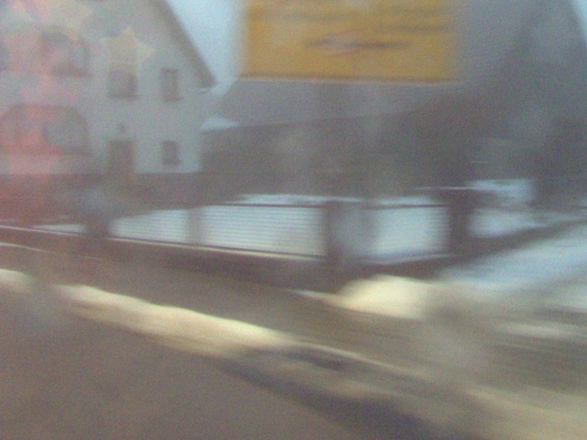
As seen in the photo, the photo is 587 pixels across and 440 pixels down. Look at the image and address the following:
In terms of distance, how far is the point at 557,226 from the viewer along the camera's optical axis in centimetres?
1037

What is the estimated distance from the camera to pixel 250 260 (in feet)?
29.2

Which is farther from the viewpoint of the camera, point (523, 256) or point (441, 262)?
point (523, 256)

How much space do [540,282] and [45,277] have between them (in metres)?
6.97

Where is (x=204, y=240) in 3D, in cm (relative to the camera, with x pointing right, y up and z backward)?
(-131, -28, -1016)

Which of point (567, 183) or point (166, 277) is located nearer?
point (166, 277)

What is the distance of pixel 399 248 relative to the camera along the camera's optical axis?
893 cm

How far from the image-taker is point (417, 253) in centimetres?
792

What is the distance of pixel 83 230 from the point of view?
1221cm

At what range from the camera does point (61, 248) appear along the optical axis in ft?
42.7

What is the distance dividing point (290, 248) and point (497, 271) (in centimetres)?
283

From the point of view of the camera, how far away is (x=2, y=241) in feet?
49.0

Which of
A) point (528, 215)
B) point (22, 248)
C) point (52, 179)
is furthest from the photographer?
point (52, 179)

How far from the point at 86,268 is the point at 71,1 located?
32.4 ft

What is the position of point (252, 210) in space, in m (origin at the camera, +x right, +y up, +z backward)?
(-0.84, 0.20, -14.45)

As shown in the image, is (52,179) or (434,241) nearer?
(434,241)

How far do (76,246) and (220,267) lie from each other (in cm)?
414

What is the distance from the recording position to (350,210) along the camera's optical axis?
46.8ft

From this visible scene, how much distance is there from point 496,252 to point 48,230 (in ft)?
30.0

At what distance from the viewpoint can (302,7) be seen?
2.41 m

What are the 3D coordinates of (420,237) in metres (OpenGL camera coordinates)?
(1.85, -0.24, -9.59)

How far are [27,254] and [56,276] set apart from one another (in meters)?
3.54

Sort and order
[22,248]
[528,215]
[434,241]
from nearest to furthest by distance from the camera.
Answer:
[434,241] → [528,215] → [22,248]
